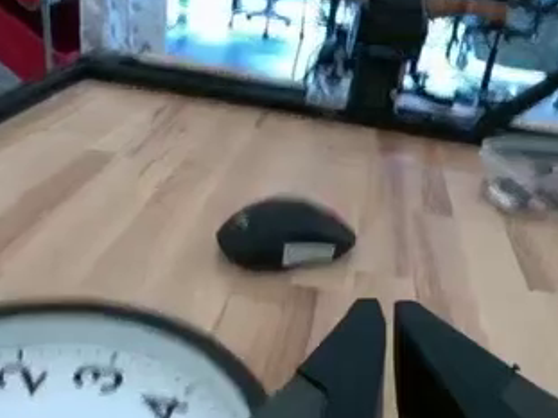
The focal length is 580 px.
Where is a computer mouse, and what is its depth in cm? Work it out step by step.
Location: (284, 234)
Opposite edges: (217, 234), (354, 234)
Size in pixels = 354 - 217 = 137 px
Real size: about 10.5 cm
Distance = focal length * real size / size in pixels = 580 * 10.5 / 137 = 44.5 cm
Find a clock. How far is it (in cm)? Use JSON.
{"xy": [88, 374], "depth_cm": 27.8}
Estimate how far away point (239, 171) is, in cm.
58.0
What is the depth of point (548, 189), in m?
0.638
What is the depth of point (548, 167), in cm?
74.4
